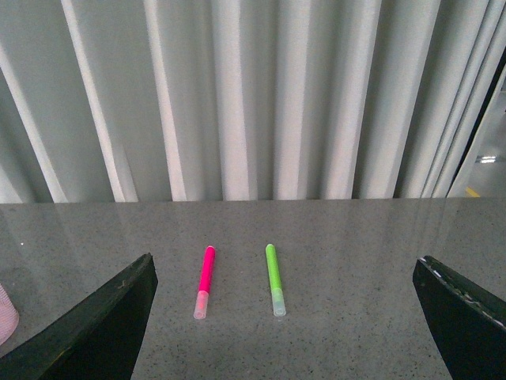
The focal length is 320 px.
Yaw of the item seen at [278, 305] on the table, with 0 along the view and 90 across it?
2 degrees.
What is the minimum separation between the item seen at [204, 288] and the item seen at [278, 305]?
8.3 cm.
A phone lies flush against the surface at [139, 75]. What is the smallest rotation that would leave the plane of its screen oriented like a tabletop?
87 degrees.
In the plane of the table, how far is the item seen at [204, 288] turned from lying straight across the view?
90 degrees.
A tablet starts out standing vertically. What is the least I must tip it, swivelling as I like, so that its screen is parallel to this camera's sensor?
28 degrees.
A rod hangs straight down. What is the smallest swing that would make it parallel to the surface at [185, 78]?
3 degrees.
